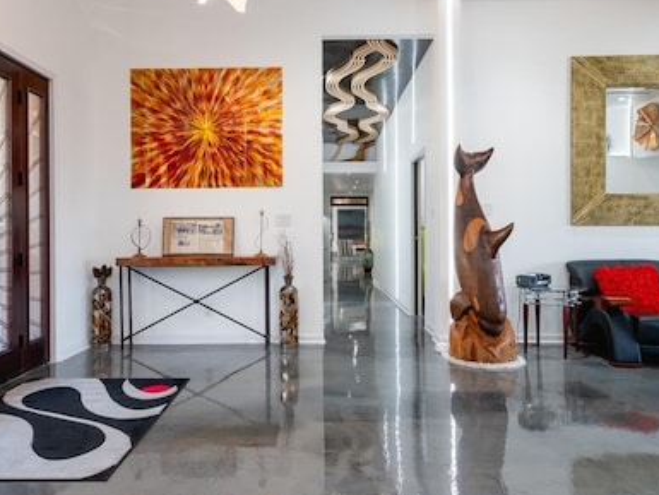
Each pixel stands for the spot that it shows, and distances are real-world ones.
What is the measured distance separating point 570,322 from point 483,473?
125 inches

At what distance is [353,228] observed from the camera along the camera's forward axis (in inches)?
702

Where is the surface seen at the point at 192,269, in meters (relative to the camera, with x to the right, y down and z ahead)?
(-1.44, 0.23, 5.47)

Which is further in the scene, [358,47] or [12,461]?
[358,47]

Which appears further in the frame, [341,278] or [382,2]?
[341,278]

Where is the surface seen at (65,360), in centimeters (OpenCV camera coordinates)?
(-244, 104, 477)

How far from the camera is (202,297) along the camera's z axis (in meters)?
5.49

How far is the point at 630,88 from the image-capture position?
562cm

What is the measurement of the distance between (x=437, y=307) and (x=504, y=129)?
193 centimetres

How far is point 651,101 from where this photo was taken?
5638mm

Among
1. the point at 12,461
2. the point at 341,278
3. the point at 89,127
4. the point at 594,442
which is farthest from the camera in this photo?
the point at 341,278

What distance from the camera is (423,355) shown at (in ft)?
16.8

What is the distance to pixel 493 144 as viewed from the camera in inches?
218

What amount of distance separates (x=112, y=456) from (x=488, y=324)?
3.19 m

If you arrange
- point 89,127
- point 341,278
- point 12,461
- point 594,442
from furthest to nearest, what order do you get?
point 341,278 > point 89,127 > point 594,442 > point 12,461

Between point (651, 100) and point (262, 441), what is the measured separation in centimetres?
516

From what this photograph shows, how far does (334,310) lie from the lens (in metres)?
7.99

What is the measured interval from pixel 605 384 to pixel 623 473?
1.68m

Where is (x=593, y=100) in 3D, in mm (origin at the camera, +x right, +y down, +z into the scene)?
(2623, -1486, 5547)

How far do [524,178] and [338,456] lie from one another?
3807 mm

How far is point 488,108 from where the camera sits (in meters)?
5.53

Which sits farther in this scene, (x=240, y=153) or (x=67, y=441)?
(x=240, y=153)

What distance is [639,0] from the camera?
554 cm
